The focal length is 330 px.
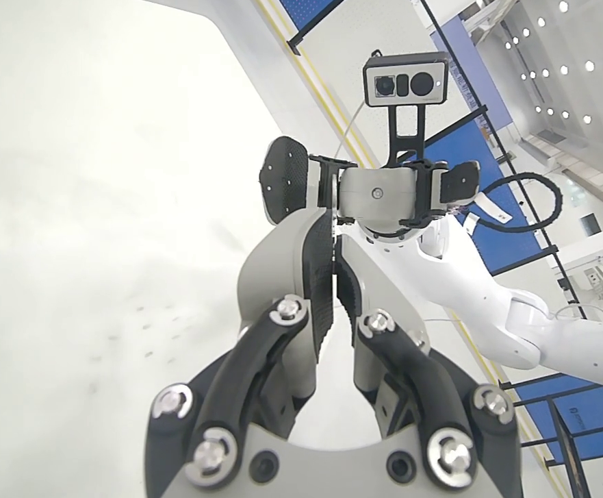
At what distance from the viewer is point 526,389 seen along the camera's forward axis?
272.8 cm

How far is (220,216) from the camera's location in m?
0.446

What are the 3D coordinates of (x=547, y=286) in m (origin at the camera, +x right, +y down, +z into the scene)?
(2.479, 0.387, 3.016)

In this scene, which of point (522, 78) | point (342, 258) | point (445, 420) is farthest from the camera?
point (522, 78)

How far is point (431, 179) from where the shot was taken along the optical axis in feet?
0.717

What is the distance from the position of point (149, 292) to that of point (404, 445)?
0.315 metres

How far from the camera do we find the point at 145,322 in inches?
12.44

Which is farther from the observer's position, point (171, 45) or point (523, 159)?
point (523, 159)

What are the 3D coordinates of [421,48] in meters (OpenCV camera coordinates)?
(0.952, -1.602, 2.441)

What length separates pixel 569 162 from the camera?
5.524 m

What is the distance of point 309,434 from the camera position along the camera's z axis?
130.4 cm

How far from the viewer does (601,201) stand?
195.48 inches

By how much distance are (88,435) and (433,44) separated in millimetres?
3018

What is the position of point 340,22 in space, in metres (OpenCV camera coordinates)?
(0.314, -1.876, 2.595)

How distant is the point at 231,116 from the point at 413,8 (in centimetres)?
262.2

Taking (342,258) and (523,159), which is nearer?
(342,258)

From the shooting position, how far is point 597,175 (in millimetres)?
5182

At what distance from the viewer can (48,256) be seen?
0.907ft

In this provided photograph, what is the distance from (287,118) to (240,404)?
243.1 centimetres

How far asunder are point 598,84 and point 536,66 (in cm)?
126.9

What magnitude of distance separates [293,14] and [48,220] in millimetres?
3118

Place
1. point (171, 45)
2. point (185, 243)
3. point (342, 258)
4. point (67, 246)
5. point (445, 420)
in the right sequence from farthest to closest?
1. point (171, 45)
2. point (185, 243)
3. point (67, 246)
4. point (342, 258)
5. point (445, 420)

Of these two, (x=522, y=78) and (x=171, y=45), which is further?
(x=522, y=78)
